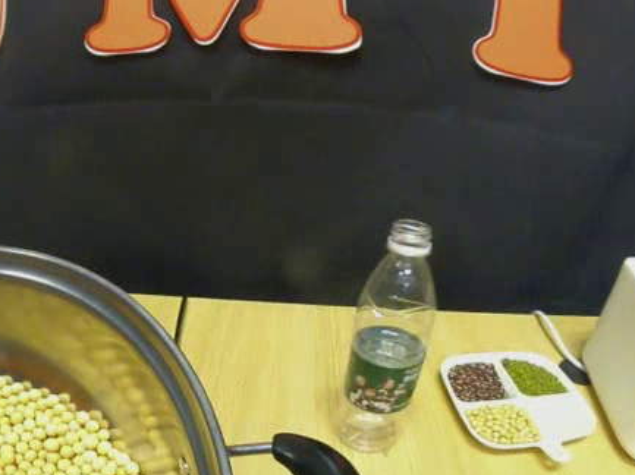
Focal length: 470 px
larger camera distance the white divided dish near (560, 411) or the bottle near (392, 330):
The white divided dish
the bottle near (392, 330) width across:
0.057 meters
